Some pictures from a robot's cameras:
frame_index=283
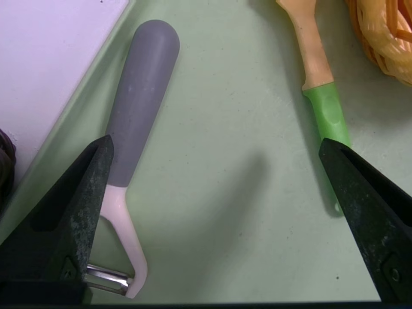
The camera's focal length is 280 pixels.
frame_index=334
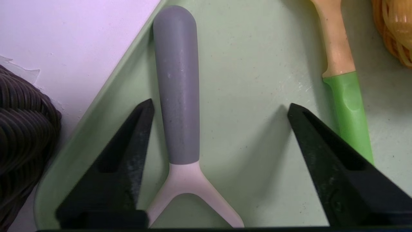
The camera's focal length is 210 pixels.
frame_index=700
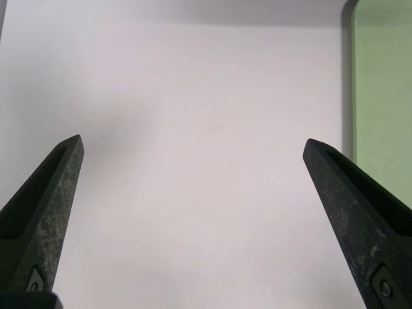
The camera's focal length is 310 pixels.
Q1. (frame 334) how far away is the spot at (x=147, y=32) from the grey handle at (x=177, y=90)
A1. About 1.6 in

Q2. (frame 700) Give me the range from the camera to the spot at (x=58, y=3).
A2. About 14.5 in

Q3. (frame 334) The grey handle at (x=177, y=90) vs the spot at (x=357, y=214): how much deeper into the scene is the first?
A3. About 1.8 in

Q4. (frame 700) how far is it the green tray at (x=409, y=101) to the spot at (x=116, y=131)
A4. About 13.0 in

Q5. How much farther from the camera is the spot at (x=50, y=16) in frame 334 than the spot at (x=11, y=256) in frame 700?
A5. 2.6 in

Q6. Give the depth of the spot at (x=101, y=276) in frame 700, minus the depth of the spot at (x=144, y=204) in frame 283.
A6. 6.5 in

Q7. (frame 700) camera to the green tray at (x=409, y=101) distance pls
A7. About 14.3 in

